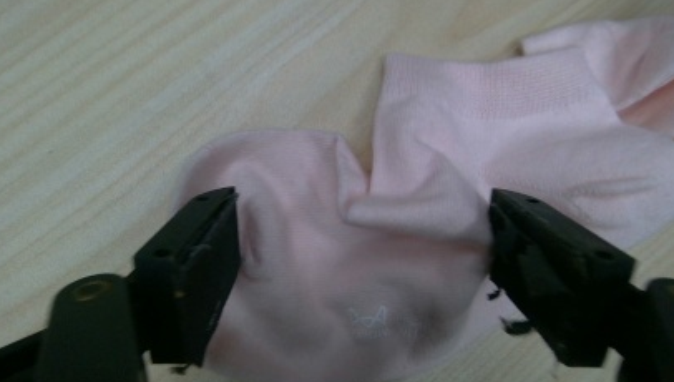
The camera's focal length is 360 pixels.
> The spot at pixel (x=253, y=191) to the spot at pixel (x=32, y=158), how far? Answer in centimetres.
8 cm
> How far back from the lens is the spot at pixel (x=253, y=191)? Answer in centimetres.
10 cm
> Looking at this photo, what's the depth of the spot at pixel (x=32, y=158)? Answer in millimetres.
112 mm
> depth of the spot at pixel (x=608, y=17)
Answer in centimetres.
14 cm
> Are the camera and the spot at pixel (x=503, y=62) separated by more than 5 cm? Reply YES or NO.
YES
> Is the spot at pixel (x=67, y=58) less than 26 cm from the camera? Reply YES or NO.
YES
